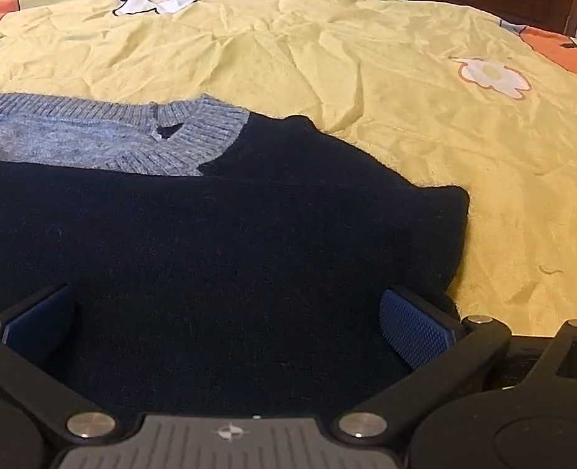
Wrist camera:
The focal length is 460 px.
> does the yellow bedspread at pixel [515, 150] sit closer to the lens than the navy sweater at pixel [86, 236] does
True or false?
false
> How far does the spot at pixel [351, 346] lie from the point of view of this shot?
126 millimetres
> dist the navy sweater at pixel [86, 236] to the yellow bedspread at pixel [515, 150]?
219 millimetres
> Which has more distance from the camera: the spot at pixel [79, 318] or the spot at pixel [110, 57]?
the spot at pixel [110, 57]
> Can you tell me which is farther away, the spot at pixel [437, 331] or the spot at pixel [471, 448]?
the spot at pixel [437, 331]
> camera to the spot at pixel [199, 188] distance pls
173 millimetres
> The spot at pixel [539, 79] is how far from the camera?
311 millimetres
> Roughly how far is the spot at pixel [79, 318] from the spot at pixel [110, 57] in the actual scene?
209 millimetres
